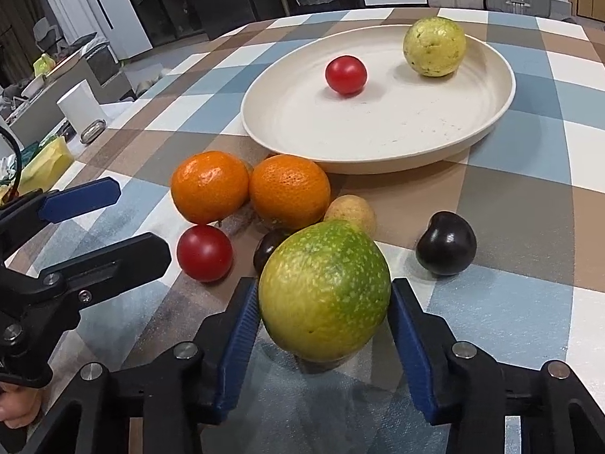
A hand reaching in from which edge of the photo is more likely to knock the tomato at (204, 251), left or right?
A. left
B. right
A. left
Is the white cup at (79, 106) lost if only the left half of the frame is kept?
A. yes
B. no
B. no
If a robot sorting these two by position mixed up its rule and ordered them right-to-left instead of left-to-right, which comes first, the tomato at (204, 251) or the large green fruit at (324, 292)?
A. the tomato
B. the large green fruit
B. the large green fruit
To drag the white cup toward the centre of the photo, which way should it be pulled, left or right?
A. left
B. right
B. right
